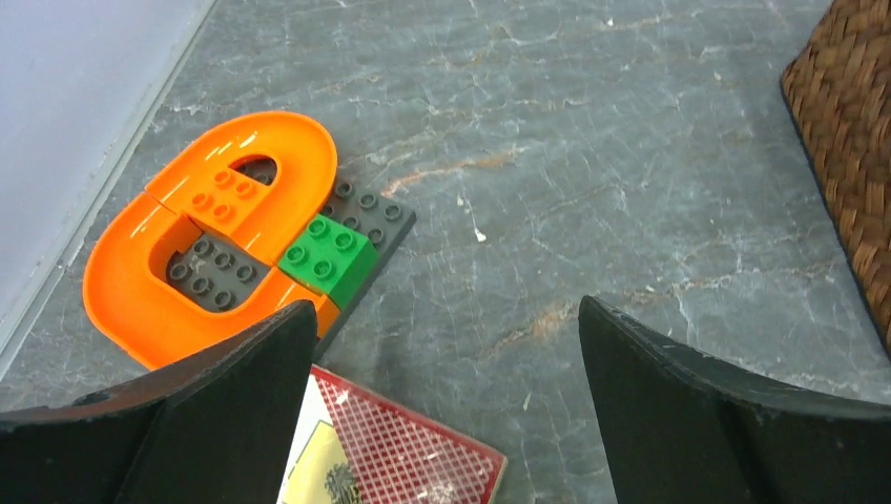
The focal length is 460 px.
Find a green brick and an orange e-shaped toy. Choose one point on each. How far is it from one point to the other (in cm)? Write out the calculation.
Green brick: pixel (331, 252), depth ≈ 20.7 cm
Orange e-shaped toy: pixel (210, 210), depth ≈ 22.1 cm
Gap across the image ≈ 6.7 cm
Depth gap = 22.1 - 20.7 = 1.4 cm
Distance = sqrt(gap across the image^2 + depth gap^2) = sqrt(6.7^2 + 1.4^2) = 6.8 cm
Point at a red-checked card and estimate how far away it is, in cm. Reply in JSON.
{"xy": [399, 452], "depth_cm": 17.1}
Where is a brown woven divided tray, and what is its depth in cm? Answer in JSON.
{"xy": [846, 126], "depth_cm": 20.7}
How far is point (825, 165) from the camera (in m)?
0.220
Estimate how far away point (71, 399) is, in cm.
21.5
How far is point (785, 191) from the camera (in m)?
0.228
